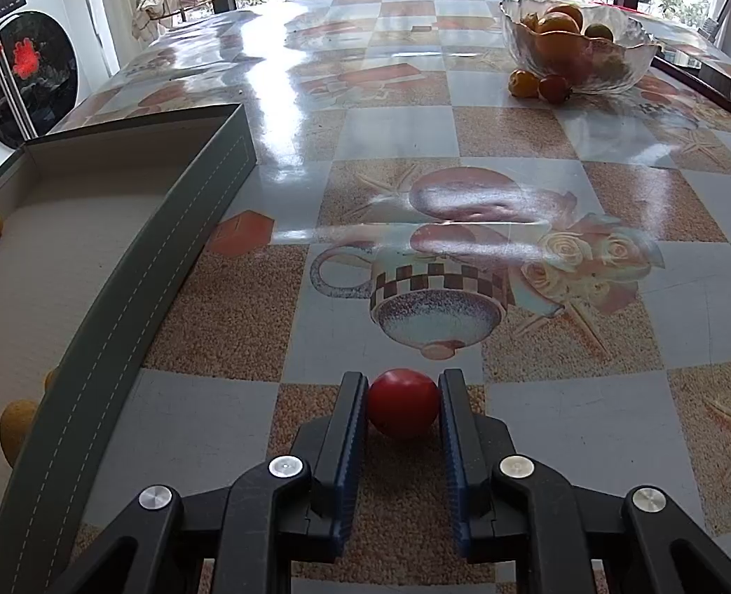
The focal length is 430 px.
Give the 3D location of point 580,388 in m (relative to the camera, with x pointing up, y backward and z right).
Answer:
(-0.030, -0.124, 0.068)

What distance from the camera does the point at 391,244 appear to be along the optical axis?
0.572 ft

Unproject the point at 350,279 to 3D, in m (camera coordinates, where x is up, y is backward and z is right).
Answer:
(0.007, -0.165, -0.006)

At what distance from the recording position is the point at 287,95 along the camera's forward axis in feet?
0.932

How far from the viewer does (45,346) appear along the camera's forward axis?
0.505 feet

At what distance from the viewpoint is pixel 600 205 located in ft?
0.587

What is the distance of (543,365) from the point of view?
5.18 inches

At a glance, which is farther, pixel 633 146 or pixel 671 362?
pixel 633 146

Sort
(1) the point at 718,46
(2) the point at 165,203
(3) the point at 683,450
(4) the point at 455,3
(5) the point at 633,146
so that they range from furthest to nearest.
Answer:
1. (1) the point at 718,46
2. (4) the point at 455,3
3. (5) the point at 633,146
4. (2) the point at 165,203
5. (3) the point at 683,450

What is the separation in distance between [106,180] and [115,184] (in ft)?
0.042

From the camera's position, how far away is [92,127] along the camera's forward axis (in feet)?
0.749

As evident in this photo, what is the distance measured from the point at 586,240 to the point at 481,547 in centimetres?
14.1

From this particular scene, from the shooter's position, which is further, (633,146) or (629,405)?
(633,146)

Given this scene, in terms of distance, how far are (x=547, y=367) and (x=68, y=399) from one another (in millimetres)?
150

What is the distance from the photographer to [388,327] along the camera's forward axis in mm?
148

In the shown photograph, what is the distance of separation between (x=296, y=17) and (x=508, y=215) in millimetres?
441

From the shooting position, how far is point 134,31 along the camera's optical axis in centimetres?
128.7

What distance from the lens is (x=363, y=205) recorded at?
192 mm

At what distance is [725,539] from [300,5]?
672mm

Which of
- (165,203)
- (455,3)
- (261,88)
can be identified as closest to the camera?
(165,203)

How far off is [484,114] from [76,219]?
0.838ft

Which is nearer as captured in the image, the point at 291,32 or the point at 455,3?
the point at 291,32

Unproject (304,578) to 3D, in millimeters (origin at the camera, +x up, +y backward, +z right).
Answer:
(-75, -97, -18)
